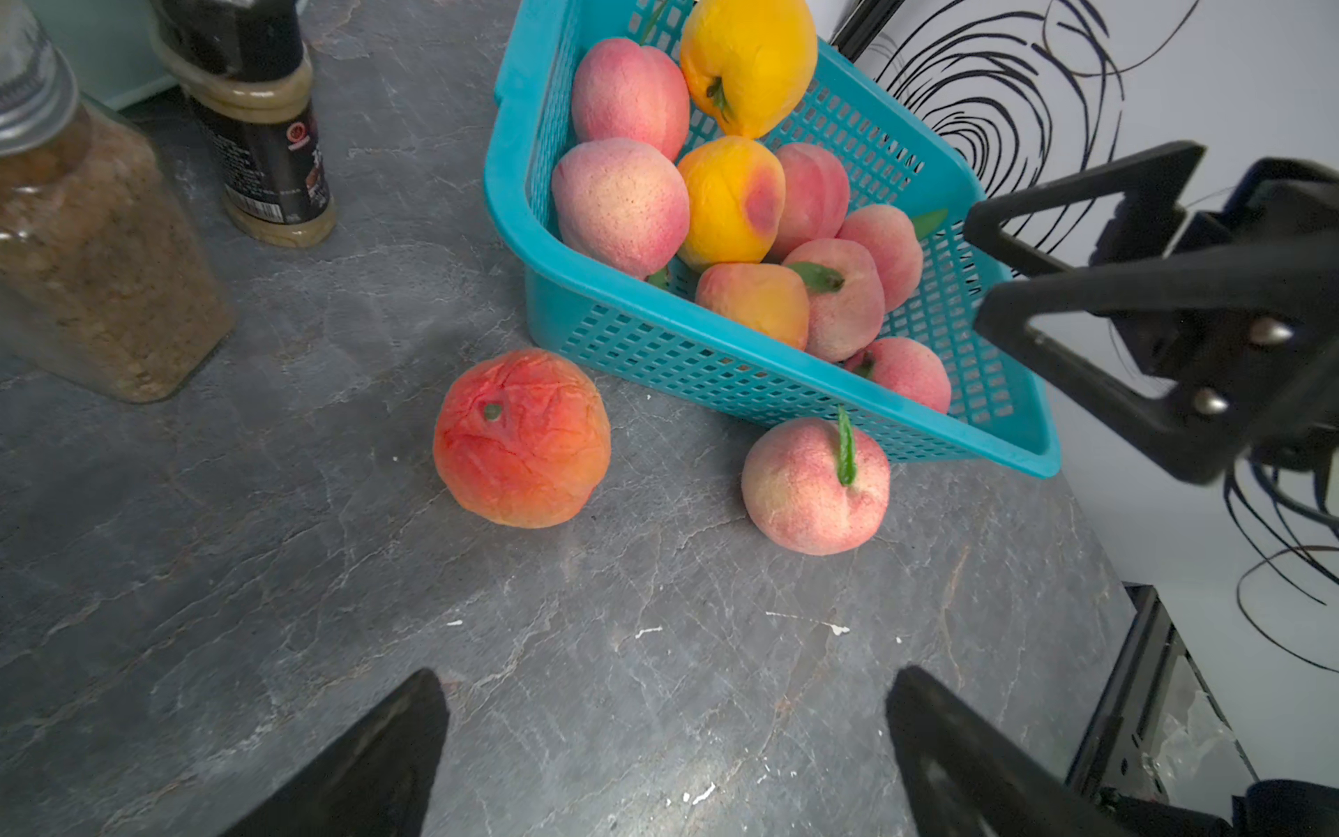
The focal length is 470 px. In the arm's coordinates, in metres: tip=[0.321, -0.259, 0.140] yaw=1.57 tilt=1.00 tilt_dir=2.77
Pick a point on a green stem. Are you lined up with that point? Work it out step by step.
Green stem: at (847, 455)
Spot straight below the gripper: (512, 669)
Error right in the picture: about 0.145 m
Error up in the picture: about 0.094 m
Picture right, in the arm's axes = (cos(yaw), sin(yaw)) = (cos(1.57), sin(1.57)) = (0.001, 1.000)
Picture up, in the arm's axes = (-sin(yaw), cos(yaw)) = (-1.000, 0.001)
Move = error right * picture right + error up * picture up = 0.145 * (0.001, 1.000) + 0.094 * (-1.000, 0.001) = (-0.094, 0.145) m
Target = tip + move = (0.321, -0.259) + (-0.094, 0.145) = (0.227, -0.114) m
Length of the move = sqrt((-0.094)^2 + 0.145^2) = 0.173 m
Lined up (within 0.02 m)? 0.173 >= 0.02, so no
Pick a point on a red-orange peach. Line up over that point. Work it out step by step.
Red-orange peach: at (521, 438)
Spot straight below the gripper: (512, 669)
Error right in the picture: about -0.022 m
Error up in the picture: about 0.072 m
Picture right, in the arm's axes = (cos(yaw), sin(yaw)) = (cos(1.57), sin(1.57)) = (0.001, 1.000)
Picture up, in the arm's axes = (-sin(yaw), cos(yaw)) = (-1.000, 0.001)
Move = error right * picture right + error up * picture up = -0.022 * (0.001, 1.000) + 0.072 * (-1.000, 0.001) = (-0.072, -0.022) m
Target = tip + move = (0.321, -0.259) + (-0.072, -0.022) = (0.249, -0.281) m
Length of the move = sqrt((-0.072)^2 + (-0.022)^2) = 0.075 m
Lined up before the move (within 0.02 m)? 0.075 >= 0.02, so no
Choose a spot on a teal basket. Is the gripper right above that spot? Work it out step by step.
Teal basket: at (501, 181)
Spot straight below the gripper: (512, 669)
Error right in the picture: about -0.047 m
Error up in the picture: about 0.138 m
Picture right, in the arm's axes = (cos(yaw), sin(yaw)) = (cos(1.57), sin(1.57)) = (0.001, 1.000)
Picture up, in the arm's axes = (-sin(yaw), cos(yaw)) = (-1.000, 0.001)
Move = error right * picture right + error up * picture up = -0.047 * (0.001, 1.000) + 0.138 * (-1.000, 0.001) = (-0.138, -0.047) m
Target = tip + move = (0.321, -0.259) + (-0.138, -0.047) = (0.183, -0.306) m
Length of the move = sqrt((-0.138)^2 + (-0.047)^2) = 0.146 m
Lined up (within 0.02 m)? 0.146 >= 0.02, so no
